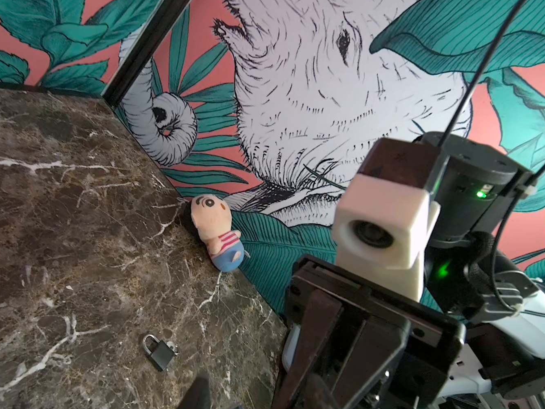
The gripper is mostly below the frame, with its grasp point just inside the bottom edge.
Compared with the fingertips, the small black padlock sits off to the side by 13 cm left.
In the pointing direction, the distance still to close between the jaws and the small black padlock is 23 cm.
